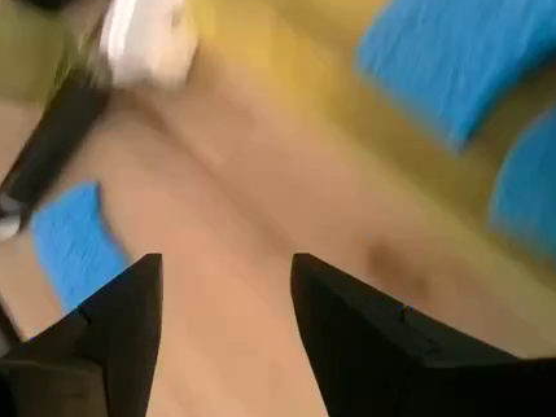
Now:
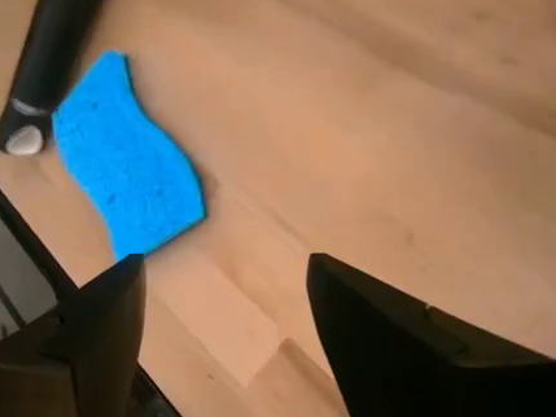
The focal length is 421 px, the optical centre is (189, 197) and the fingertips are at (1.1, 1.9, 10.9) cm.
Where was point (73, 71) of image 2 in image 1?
[53, 184]
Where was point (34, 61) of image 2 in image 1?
[25, 168]
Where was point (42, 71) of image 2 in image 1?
[29, 175]
